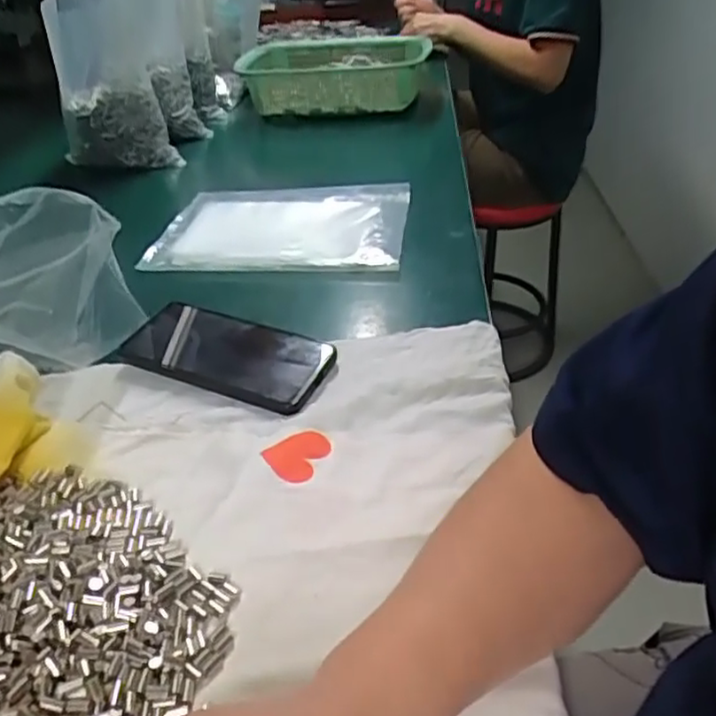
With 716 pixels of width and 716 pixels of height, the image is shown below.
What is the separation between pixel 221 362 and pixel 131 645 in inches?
9.05

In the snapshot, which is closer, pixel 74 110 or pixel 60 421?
pixel 60 421

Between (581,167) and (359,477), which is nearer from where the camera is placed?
(359,477)

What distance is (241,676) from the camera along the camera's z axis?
32.1 centimetres

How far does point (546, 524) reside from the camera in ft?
1.01

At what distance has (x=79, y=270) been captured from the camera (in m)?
0.43

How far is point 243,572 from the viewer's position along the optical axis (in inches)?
14.60

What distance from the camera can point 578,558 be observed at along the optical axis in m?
0.30

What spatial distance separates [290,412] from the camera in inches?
18.85

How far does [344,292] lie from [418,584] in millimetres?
361

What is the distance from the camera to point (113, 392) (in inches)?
20.25

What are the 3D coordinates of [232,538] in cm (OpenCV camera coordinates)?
(-7.3, 10.5, 38.9)

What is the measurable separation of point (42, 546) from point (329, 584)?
0.540ft

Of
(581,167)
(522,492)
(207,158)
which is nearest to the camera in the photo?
(522,492)

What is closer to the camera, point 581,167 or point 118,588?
point 118,588

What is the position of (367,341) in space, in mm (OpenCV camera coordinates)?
(8, -13, 548)

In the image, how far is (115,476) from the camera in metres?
0.44

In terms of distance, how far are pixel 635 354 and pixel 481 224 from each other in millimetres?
1185

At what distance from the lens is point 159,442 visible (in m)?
0.46

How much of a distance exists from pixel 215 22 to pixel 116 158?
1.106ft

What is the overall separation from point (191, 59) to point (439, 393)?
82.0cm

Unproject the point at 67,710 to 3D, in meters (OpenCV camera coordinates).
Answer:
(-0.130, 0.158, 0.301)

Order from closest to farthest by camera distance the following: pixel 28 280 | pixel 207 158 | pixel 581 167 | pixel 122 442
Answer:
pixel 28 280, pixel 122 442, pixel 207 158, pixel 581 167
